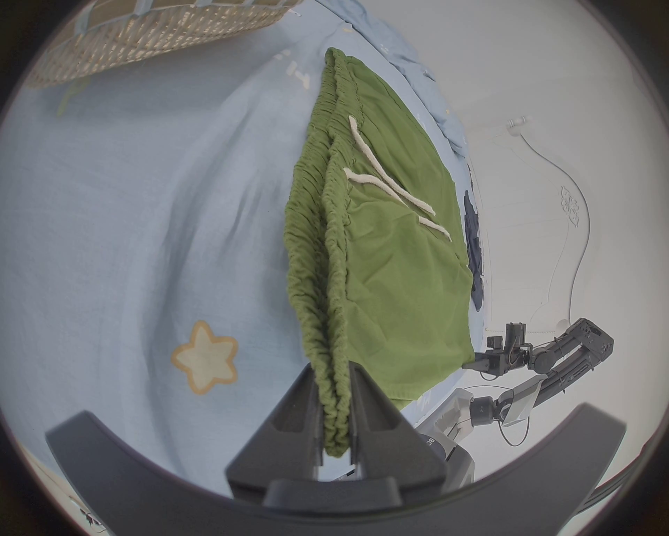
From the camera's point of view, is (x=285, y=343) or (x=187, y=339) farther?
(x=285, y=343)

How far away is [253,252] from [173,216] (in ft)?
0.154

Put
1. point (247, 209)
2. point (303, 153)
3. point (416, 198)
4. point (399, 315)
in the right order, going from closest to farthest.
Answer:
point (247, 209), point (303, 153), point (399, 315), point (416, 198)

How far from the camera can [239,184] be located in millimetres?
92

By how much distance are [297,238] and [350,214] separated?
1.92 inches

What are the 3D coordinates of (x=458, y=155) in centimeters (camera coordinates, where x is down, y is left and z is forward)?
(-55.9, -61.8, 69.6)

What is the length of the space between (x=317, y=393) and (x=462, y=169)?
1.090 metres

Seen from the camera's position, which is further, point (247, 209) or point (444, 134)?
point (444, 134)

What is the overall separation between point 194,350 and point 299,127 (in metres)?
0.167

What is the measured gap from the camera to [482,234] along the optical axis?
0.825 m

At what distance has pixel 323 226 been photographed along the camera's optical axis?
108 millimetres

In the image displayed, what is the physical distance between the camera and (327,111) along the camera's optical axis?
130 mm

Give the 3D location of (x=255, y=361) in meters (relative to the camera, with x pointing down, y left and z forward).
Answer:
(0.053, 0.045, 0.092)

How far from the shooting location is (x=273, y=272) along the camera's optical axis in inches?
4.10

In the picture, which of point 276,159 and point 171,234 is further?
point 276,159

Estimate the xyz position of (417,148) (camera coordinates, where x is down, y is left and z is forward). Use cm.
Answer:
(-16.1, -11.1, 20.2)

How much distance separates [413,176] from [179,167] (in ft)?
0.767

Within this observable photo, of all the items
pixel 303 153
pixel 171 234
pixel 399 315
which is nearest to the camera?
pixel 171 234

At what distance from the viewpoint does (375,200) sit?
0.486ft

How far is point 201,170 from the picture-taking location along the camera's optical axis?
3.06 inches

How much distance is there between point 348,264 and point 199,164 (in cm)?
11.1

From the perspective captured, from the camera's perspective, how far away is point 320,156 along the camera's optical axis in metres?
0.119

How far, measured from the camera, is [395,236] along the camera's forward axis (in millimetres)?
156
